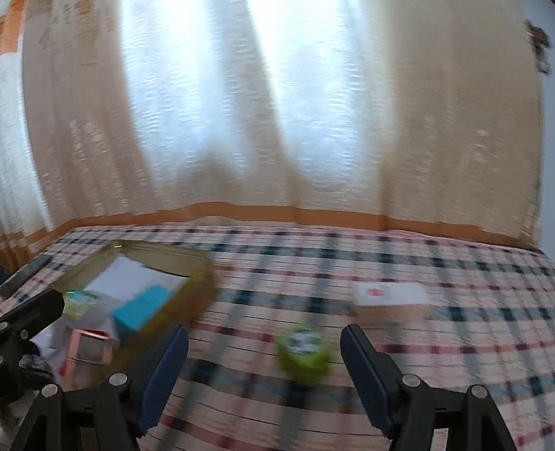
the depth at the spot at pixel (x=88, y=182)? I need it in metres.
Looks like 0.51 metres.

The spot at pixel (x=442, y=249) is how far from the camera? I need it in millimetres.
I'd say 353 millimetres.

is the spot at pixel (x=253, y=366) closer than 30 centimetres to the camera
Yes.

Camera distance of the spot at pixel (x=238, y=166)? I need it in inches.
Looks like 17 inches.

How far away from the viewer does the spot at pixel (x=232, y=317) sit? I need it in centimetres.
That's 26 centimetres.

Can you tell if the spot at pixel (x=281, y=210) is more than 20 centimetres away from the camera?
Yes.

